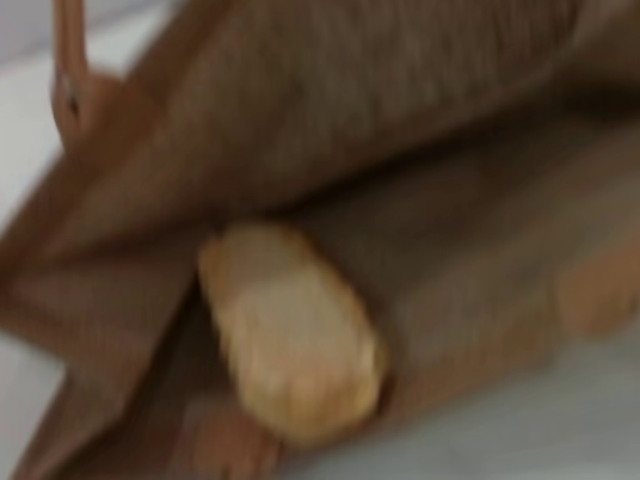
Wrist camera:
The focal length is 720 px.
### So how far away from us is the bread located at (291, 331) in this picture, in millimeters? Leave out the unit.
305

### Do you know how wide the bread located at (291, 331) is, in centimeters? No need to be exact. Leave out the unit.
6

